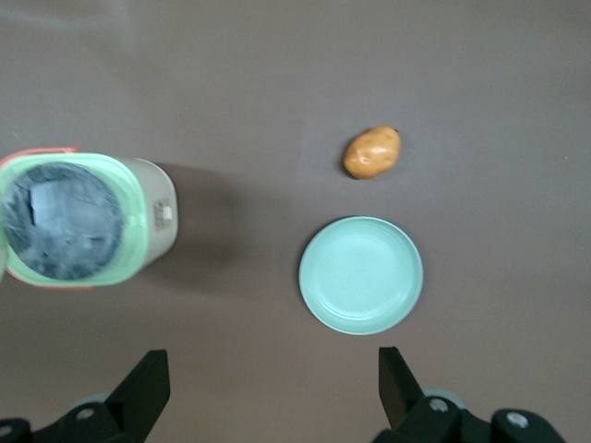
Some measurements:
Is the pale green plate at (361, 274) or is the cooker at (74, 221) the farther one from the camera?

the pale green plate

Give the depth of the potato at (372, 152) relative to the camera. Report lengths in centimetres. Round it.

52 centimetres

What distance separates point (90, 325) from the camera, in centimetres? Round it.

61 centimetres

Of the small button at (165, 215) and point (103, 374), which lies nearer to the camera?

the small button at (165, 215)

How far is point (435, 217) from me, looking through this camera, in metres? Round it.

0.59 metres

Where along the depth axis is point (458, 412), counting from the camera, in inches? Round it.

4 inches

